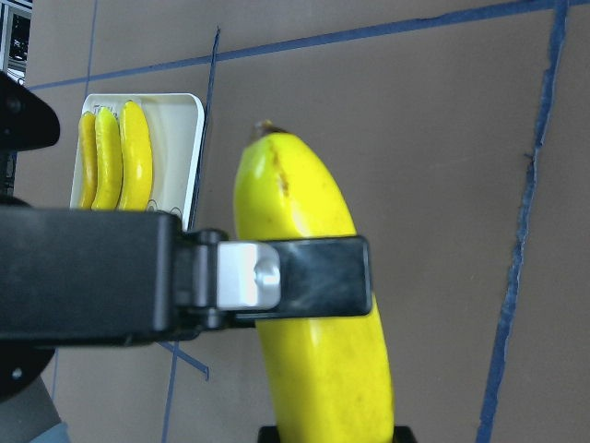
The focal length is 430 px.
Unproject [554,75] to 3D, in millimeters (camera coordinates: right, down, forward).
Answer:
(181, -101, 297)

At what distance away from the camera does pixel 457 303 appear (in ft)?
1.10

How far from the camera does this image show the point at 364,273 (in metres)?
0.12

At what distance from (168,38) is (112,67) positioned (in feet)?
0.59

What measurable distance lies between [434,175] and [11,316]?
0.32m

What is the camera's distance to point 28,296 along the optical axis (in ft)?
0.32

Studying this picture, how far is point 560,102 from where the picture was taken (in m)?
0.29

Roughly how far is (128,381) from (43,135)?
22.60 inches

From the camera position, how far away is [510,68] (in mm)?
317

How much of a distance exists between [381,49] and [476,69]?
3.69 inches

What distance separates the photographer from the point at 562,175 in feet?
0.95

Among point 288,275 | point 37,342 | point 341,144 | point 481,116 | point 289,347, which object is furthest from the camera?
point 341,144

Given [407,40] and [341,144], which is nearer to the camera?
[407,40]

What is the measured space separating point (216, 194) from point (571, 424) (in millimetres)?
422

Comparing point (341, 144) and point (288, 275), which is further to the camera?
point (341, 144)

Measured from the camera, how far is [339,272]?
118mm

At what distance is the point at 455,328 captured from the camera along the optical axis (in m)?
0.34

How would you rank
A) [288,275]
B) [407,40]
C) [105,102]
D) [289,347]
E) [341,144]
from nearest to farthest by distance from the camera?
[288,275] < [289,347] < [407,40] < [341,144] < [105,102]

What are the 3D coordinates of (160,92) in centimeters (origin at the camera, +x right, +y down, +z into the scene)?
(-20.5, -19.3, 64.6)

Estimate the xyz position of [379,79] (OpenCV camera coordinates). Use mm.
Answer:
(76, -129, 391)

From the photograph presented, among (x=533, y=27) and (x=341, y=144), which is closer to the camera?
(x=533, y=27)

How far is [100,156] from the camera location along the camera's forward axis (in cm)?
69.4

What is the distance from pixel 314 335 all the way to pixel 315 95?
34.7 cm
